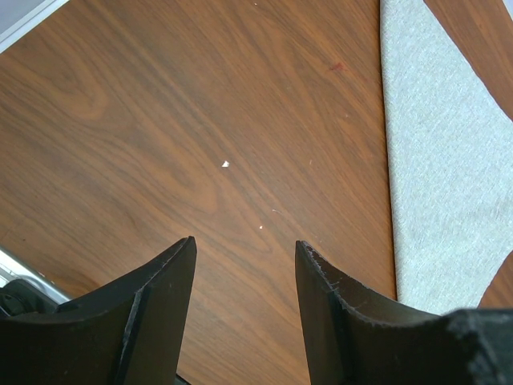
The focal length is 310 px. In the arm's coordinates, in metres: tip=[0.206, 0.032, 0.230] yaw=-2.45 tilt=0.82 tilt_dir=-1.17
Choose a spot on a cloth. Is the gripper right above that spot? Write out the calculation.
Cloth: pixel (450, 134)
Where the gripper would land: (194, 203)
Gap right in the picture ≈ 0.374 m
Gap up in the picture ≈ 0.097 m
Picture right, in the arm's axes = (cos(yaw), sin(yaw)) = (cos(-2.45), sin(-2.45)) = (-0.770, -0.638)
Picture up, in the arm's axes = (-sin(yaw), cos(yaw)) = (0.638, -0.770)
Move = gap right × picture right + gap up × picture up = 0.374 × (-0.770, -0.638) + 0.097 × (0.638, -0.770) = (-0.226, -0.313) m
Target = tip + move = (0.206, 0.032) + (-0.226, -0.313) = (-0.020, -0.281) m
Length of the move = √((-0.226)² + (-0.313)²) = 0.386 m
Lined up (within 0.02 m)? 0.386 ≥ 0.02, so no
